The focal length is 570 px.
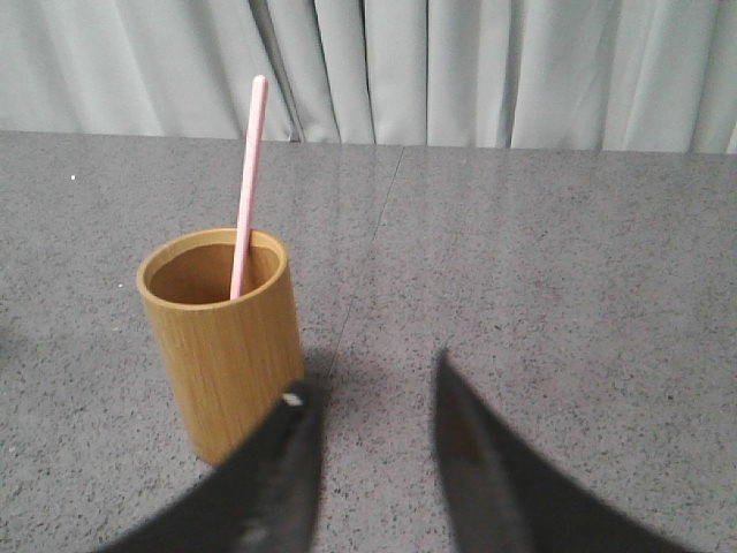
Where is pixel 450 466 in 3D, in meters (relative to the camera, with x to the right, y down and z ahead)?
(0.015, 0.034, 0.097)

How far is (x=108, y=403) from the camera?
40.6cm

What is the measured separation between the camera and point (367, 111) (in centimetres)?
75.2

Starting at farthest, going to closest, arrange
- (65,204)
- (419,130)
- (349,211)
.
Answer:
(419,130), (65,204), (349,211)

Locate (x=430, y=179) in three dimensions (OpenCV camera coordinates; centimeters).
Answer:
(7.8, -10.0, 67.7)

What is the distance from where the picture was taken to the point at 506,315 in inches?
18.38

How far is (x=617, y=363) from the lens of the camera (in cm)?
41.7

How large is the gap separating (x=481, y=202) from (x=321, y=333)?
26.6cm

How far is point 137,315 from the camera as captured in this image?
1.599ft

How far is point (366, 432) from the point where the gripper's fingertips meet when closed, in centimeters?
27.1

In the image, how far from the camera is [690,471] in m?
0.341

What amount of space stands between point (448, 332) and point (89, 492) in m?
0.270

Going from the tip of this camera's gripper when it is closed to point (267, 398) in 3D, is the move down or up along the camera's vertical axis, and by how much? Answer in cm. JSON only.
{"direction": "down", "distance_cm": 4.6}

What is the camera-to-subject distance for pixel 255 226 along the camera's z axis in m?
0.606

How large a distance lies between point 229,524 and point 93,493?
33.6 centimetres

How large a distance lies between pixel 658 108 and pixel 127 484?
2.212 feet

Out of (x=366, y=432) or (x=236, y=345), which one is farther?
(x=366, y=432)

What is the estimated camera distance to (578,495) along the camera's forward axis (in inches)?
2.81

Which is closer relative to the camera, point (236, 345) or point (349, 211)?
point (236, 345)

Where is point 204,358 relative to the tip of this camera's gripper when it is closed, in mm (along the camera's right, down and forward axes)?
(-88, 19, 184)

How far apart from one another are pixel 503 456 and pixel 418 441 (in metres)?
0.300

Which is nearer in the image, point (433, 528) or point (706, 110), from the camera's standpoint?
point (433, 528)

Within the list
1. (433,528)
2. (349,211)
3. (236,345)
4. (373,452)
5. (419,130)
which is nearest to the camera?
(236,345)

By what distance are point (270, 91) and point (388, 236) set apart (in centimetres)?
30.2

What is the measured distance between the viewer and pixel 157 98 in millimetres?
797

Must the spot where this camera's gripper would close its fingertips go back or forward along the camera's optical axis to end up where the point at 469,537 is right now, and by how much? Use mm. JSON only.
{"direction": "back", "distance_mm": 30}

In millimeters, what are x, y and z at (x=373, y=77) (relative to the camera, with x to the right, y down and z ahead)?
(11, -236, 724)
